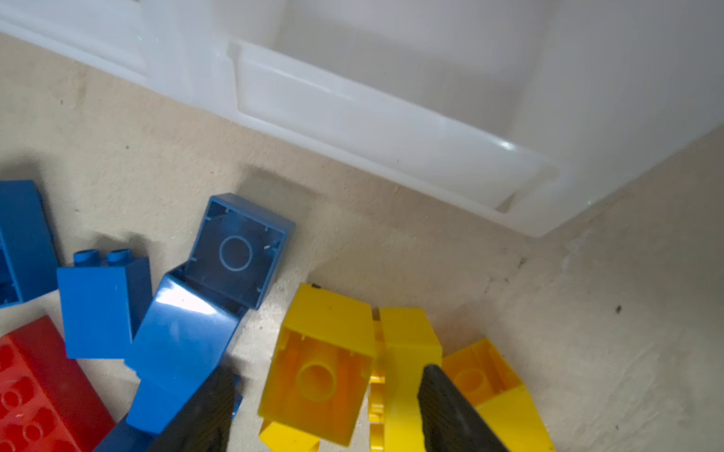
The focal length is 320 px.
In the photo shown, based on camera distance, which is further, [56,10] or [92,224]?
[92,224]

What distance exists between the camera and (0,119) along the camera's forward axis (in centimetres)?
12.8

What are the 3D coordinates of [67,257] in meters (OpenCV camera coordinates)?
(-0.142, 0.014, 0.140)

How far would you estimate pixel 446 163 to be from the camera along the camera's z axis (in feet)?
0.322

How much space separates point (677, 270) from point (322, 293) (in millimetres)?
147

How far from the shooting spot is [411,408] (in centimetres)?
11.9

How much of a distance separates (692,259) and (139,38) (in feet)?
0.721

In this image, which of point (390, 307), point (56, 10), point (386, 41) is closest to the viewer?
point (56, 10)

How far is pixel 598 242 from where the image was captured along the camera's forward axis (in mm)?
145

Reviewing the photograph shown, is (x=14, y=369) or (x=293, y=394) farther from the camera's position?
(x=14, y=369)

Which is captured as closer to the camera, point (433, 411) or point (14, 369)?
point (433, 411)

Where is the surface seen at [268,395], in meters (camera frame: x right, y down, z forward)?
(-0.031, 0.052, 0.106)

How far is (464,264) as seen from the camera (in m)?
0.145

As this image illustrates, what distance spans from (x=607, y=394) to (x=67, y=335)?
23.7 cm

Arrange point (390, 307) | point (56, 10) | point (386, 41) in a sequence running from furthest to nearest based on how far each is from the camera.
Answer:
point (390, 307) > point (386, 41) > point (56, 10)

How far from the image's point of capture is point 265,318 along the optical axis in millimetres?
147

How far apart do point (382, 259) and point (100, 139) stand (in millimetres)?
137

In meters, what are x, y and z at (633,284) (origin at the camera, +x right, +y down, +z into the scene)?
(0.112, 0.022, 0.148)

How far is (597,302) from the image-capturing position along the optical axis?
149 mm

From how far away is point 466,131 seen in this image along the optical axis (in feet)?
0.297

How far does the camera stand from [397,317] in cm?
13.7

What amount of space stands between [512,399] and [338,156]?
0.323 ft

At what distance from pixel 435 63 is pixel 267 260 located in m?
0.098
